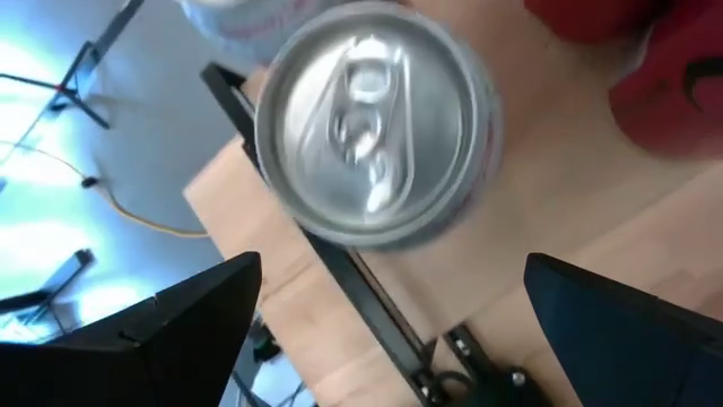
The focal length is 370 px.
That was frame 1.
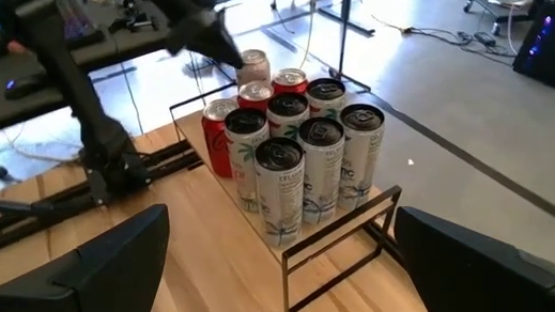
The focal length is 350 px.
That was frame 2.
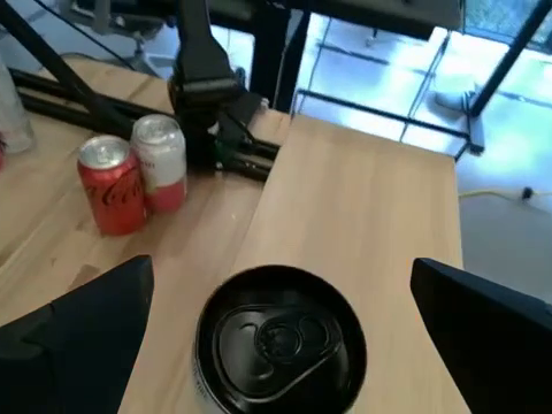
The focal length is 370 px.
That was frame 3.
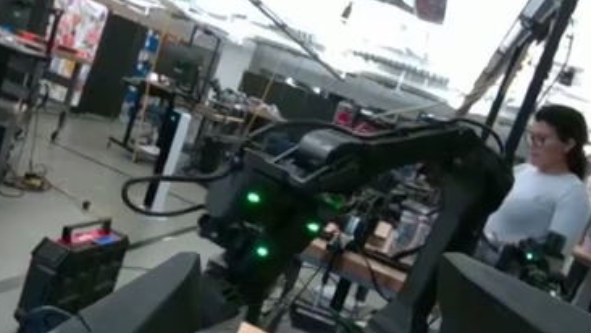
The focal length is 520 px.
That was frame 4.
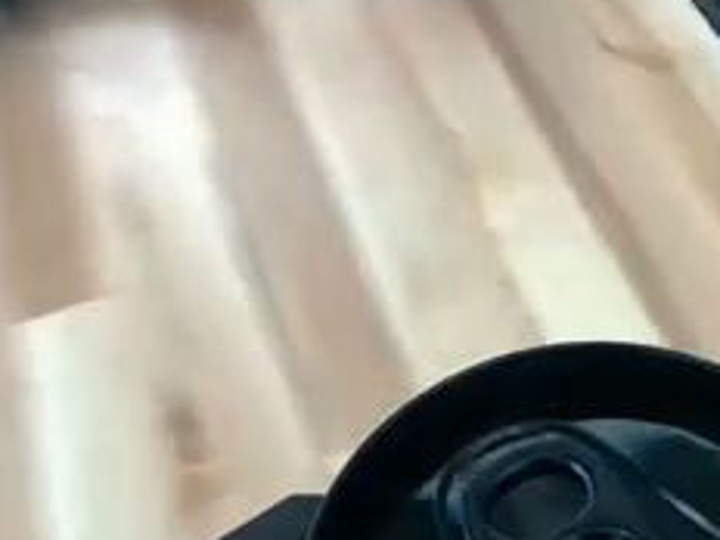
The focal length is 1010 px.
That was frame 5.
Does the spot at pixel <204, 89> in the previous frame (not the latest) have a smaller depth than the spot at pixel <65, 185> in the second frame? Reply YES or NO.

NO

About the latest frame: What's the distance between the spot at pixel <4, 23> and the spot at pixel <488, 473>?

0.490 meters

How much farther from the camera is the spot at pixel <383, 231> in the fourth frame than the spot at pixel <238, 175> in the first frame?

1.522 meters

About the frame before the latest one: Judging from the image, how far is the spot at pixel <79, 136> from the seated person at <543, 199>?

4.838 meters

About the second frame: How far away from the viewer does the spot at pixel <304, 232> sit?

0.482 meters

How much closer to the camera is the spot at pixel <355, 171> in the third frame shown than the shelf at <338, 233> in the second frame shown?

0.077 meters

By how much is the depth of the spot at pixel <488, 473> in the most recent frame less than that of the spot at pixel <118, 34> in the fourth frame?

5.320 meters

